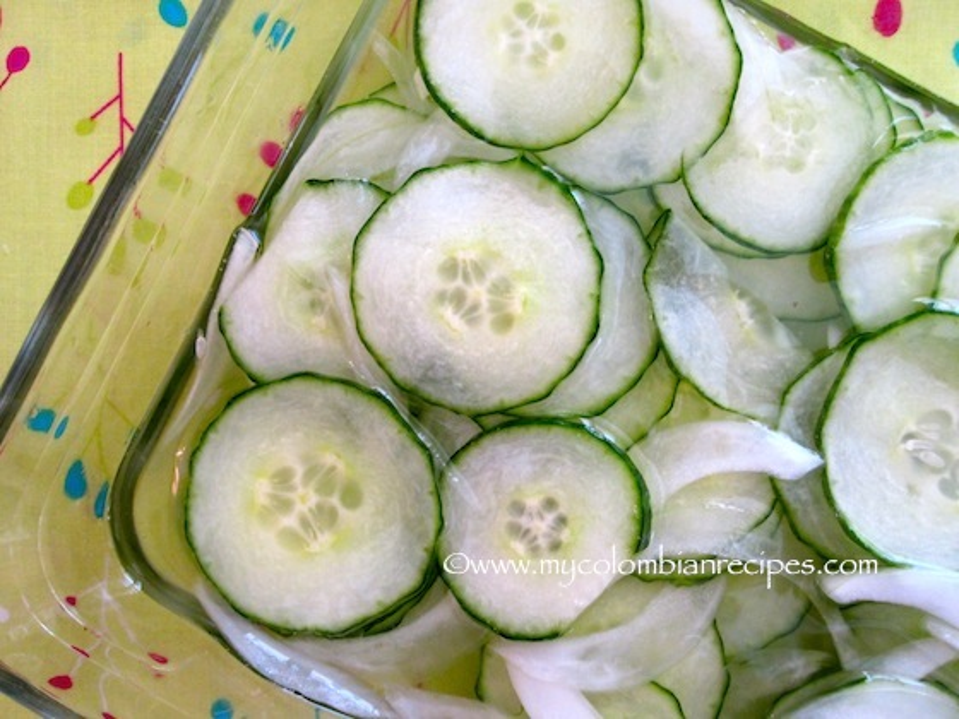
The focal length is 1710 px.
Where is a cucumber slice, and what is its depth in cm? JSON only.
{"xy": [314, 505], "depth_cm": 31.1}
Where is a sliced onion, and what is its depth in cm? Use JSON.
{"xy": [624, 642], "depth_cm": 31.2}
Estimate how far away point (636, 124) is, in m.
0.315
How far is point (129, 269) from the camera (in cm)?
34.2
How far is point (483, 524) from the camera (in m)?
0.307
